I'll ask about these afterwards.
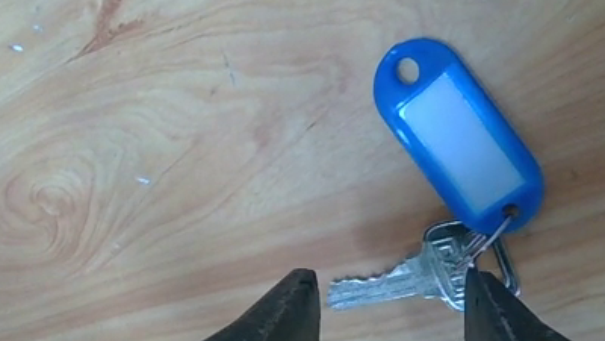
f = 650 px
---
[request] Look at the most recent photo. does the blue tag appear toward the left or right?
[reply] Right
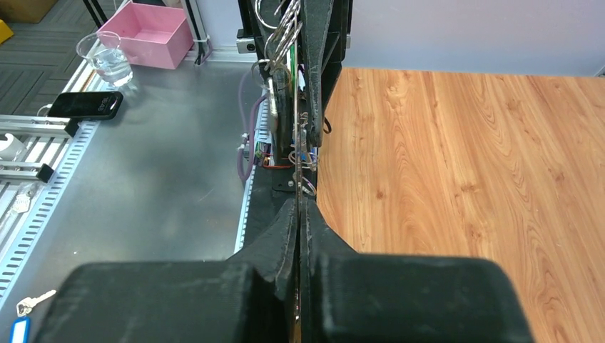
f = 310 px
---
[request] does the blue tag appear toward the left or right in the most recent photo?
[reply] Left
